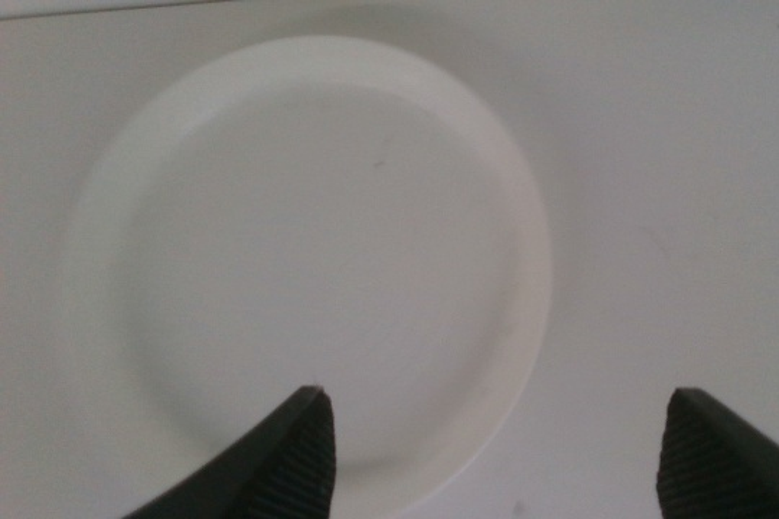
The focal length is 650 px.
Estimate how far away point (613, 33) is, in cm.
27.1
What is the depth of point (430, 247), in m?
0.261
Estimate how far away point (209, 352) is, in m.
0.259
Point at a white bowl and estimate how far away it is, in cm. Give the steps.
Position in the image: (310, 274)
Opposite edges: (60, 268), (551, 284)
Size in the image = sqrt((551 - 60)^2 + (284 - 268)^2) = 491 px
True size ≈ 19.8 cm
Distance = focal length * true size / size in the image = 650 * 19.8 / 491 = 26.2 cm
